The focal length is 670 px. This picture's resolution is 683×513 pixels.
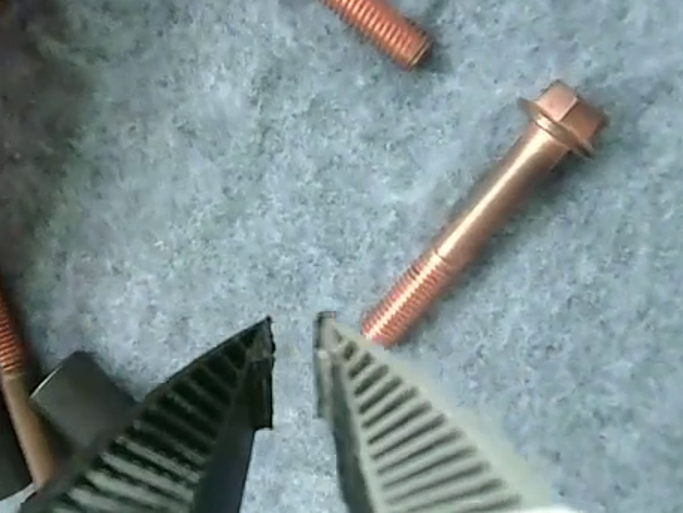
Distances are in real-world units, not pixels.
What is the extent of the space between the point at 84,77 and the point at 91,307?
60mm

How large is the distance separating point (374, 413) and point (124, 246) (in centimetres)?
9.7

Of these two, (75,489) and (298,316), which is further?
(298,316)

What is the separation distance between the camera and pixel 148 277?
176mm

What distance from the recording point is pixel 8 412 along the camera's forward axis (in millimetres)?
182

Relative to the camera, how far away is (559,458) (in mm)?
175

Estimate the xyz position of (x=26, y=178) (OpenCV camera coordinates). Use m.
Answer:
(-0.082, -0.020, 0.172)

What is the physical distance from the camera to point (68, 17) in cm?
16.0

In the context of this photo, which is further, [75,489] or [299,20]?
[299,20]

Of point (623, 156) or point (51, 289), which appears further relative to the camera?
point (51, 289)

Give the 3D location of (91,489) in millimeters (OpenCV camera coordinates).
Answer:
(-30, 28, 82)

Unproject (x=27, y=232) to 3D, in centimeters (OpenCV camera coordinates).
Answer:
(-8.3, -0.6, 17.6)

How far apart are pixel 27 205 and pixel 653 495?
0.176 metres

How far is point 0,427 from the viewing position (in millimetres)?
180

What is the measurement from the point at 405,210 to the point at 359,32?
0.043 m

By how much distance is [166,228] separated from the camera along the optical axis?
0.171m

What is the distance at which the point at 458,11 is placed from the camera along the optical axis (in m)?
0.150

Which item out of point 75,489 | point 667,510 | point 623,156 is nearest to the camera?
point 75,489

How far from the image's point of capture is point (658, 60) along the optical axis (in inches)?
5.83

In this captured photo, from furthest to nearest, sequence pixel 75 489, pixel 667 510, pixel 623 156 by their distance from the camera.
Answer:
pixel 667 510 → pixel 623 156 → pixel 75 489

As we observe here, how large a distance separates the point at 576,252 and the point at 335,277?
57mm

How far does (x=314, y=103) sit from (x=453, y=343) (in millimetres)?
68

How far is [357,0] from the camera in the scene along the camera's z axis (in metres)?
0.145
